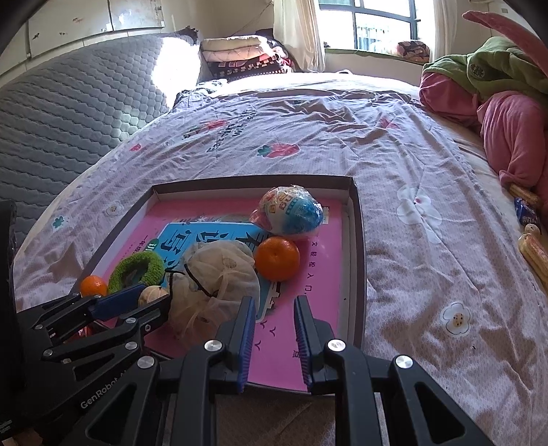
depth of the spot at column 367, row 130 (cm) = 42.3
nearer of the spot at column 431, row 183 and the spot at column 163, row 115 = spot at column 431, row 183
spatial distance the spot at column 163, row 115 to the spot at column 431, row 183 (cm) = 100.4
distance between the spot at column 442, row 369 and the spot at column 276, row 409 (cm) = 13.4
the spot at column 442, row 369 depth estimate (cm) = 11.0
